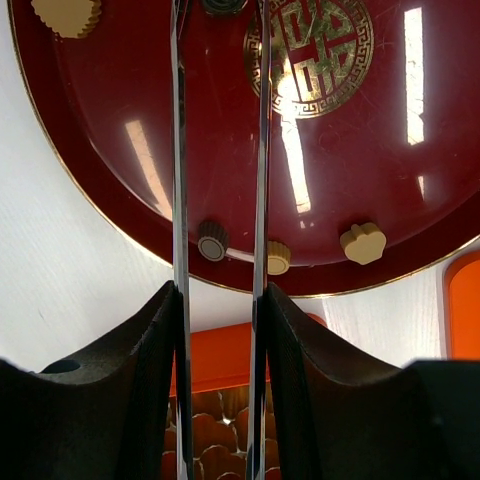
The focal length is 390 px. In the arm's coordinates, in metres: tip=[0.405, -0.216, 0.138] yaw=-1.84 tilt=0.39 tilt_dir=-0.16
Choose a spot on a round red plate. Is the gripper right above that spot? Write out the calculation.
Round red plate: at (406, 132)
Spot straight below the gripper: (229, 184)
Offset right in the image ≈ 0.105 m
Offset up in the image ≈ 0.036 m
Image right, in the arm's axes = (cos(yaw), sin(yaw)) = (cos(-1.84), sin(-1.84)) = (-0.266, -0.964)
Image up, in the arm's axes = (-sin(yaw), cos(yaw)) = (0.964, -0.266)
Move = offset right * image right + offset up * image up = 0.105 * (-0.266, -0.964) + 0.036 * (0.964, -0.266) = (0.007, -0.111) m
Target = tip + move = (0.405, -0.216) + (0.007, -0.111) = (0.412, -0.327) m
Length of the move = sqrt(0.007^2 + (-0.111)^2) = 0.111 m
Lined up (within 0.02 m)? 0.111 >= 0.02, so no
